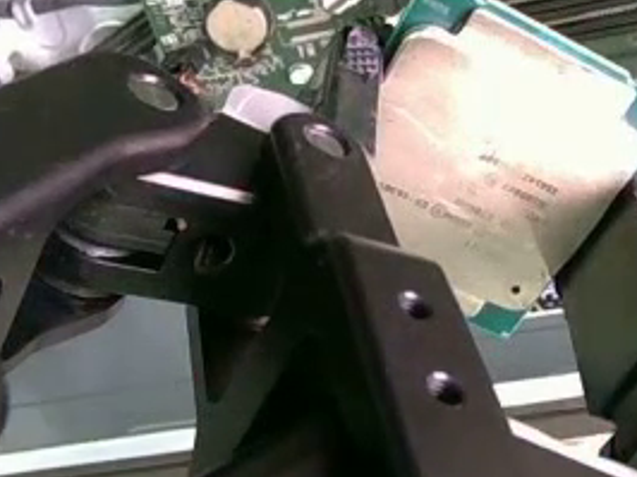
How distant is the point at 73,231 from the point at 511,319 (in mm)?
85

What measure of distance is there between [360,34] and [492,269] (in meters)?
0.04

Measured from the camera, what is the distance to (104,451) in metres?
0.23

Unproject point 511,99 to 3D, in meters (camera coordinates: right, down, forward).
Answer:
(0.029, -0.021, 0.140)

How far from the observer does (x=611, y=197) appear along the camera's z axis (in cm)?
14.8

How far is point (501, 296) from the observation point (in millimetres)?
161

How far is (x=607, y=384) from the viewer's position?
13.5 cm

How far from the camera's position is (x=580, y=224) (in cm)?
15.1

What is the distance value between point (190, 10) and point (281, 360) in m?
0.24

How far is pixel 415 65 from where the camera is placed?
13.8 cm

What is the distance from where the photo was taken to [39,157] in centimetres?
9.2

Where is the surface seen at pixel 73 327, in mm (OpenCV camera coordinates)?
(-26, 9, 106)

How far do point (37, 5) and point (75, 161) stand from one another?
265 mm

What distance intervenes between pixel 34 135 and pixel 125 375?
172 mm

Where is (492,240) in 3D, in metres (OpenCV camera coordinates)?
(0.029, 0.000, 0.154)

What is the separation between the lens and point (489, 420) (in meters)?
0.08

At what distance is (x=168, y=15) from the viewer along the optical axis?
12.58 inches
